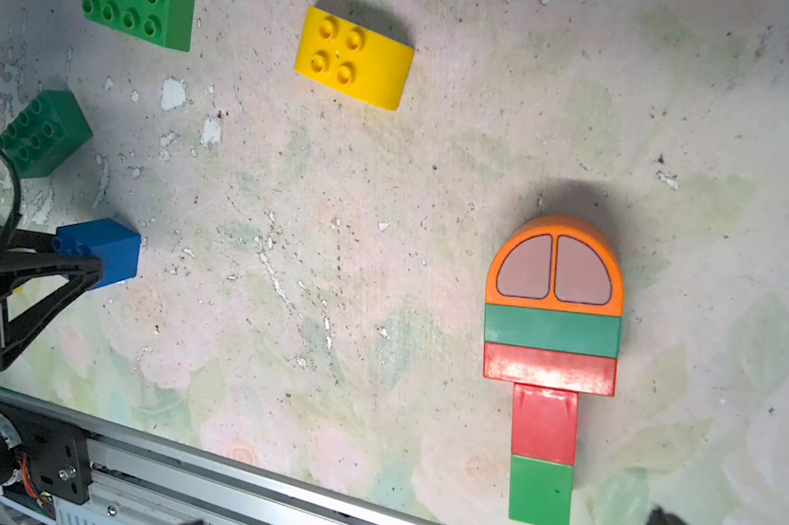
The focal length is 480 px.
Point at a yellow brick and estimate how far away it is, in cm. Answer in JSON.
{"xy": [349, 58], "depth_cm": 24.8}
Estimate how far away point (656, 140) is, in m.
0.228
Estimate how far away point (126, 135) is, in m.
0.334
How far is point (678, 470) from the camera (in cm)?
25.9
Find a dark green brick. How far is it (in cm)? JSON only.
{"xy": [539, 479], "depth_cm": 25.3}
